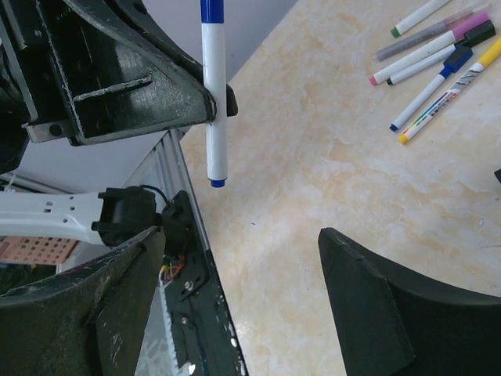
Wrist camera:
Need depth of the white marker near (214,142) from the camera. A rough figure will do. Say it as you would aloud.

five inches

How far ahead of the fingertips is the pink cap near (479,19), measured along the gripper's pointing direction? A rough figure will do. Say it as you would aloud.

ten inches

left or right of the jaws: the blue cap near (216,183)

left

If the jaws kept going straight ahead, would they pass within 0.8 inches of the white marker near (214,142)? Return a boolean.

false

